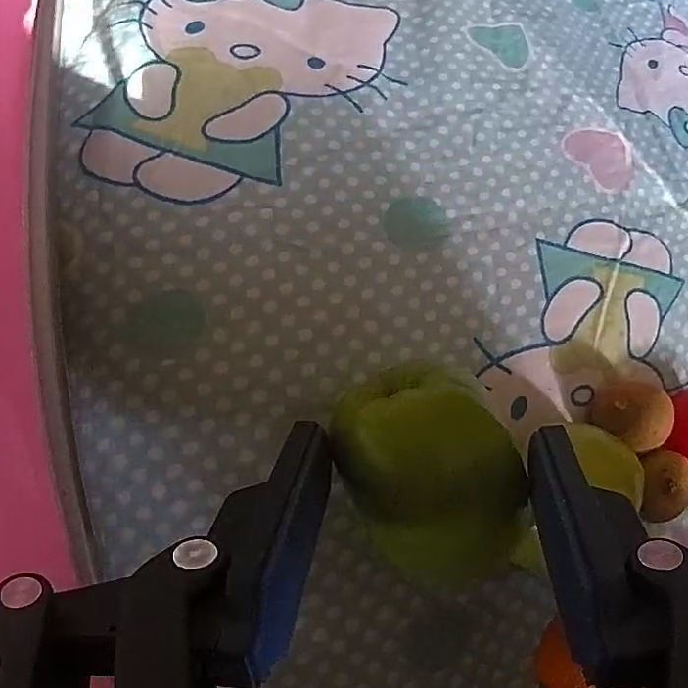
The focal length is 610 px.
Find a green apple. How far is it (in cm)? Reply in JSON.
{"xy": [434, 472], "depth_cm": 12.1}
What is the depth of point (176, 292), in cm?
14.8
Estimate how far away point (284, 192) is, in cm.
17.0
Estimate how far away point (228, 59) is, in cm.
18.2
